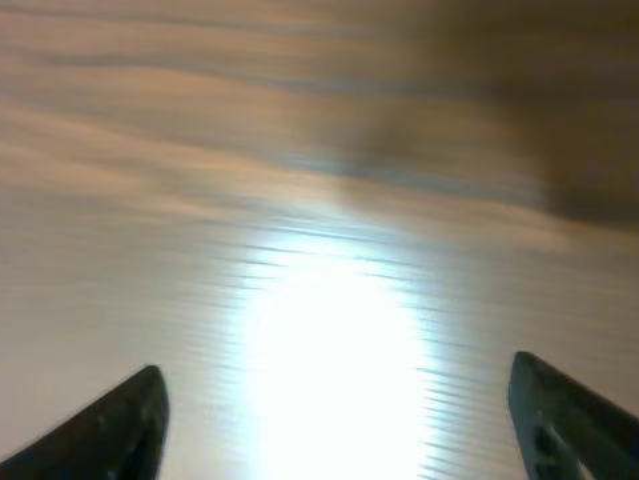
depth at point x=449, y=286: 0.139 metres.
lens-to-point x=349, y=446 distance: 0.166 metres.
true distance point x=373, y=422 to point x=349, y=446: 0.015 metres.
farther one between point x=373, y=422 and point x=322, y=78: Point x=373, y=422.
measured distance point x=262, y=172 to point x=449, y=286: 0.071 metres.
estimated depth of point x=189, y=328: 0.171 metres.
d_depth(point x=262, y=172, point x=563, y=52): 0.031 metres.
